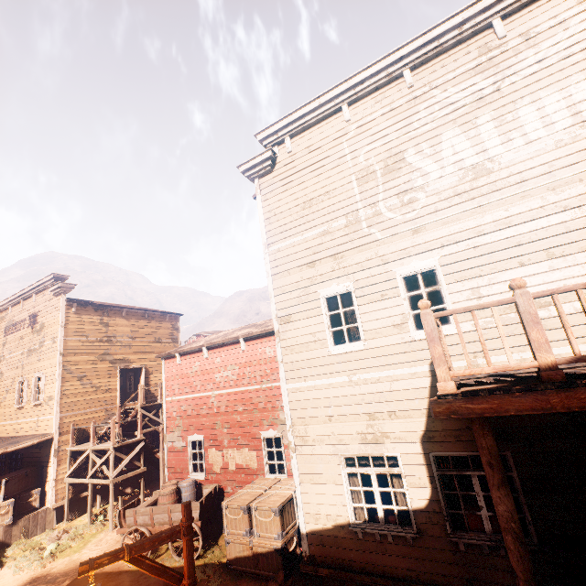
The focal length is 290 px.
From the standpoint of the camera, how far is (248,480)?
37.0 ft

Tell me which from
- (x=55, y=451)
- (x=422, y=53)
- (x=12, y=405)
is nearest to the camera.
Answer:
(x=422, y=53)

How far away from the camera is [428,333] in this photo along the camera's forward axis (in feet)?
11.8

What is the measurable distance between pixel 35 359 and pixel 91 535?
33.2 feet

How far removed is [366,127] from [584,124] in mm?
4490

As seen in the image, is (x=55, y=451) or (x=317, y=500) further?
(x=55, y=451)

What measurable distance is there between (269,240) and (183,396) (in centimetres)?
901

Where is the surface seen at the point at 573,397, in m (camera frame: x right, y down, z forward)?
(2.67, 1.00, 2.79)

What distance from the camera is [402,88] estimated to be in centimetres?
765

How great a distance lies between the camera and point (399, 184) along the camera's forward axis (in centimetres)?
729

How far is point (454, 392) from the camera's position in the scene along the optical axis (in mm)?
3346

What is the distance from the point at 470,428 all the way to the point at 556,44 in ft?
26.8

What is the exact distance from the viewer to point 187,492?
1080 centimetres

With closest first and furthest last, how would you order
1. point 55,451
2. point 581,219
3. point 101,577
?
1. point 581,219
2. point 101,577
3. point 55,451

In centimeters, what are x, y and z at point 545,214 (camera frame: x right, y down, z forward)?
(497, -154, 577)

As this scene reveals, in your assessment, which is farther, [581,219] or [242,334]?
[242,334]

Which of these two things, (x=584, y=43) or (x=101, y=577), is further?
(x=101, y=577)

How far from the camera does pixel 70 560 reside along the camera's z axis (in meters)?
10.7

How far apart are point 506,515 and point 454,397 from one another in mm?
1473

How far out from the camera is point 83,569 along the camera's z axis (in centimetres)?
438

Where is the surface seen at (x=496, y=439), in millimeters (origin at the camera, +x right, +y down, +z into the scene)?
(3879, 2780, 5578)

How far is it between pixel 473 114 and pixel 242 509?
481 inches

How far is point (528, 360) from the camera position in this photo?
218 inches
